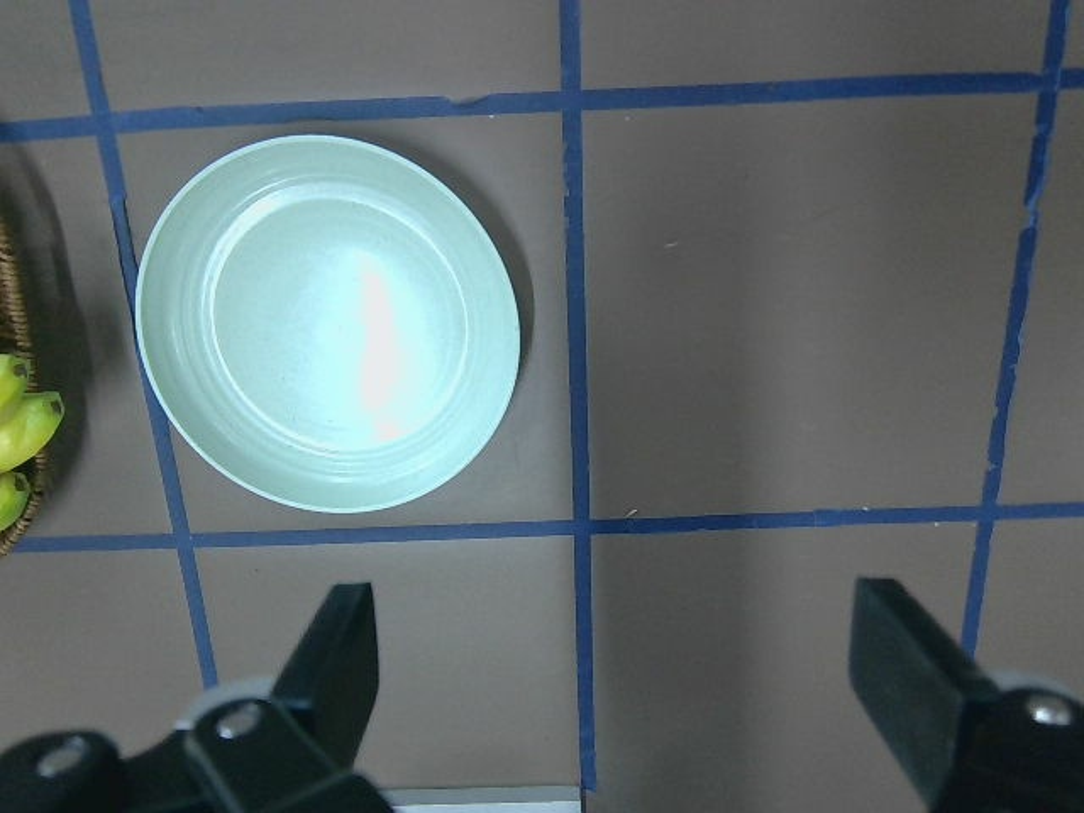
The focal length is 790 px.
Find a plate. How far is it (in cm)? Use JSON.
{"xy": [329, 322], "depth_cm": 42.8}
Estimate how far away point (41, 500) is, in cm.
46.7
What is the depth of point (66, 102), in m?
0.398
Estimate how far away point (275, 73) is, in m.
0.394
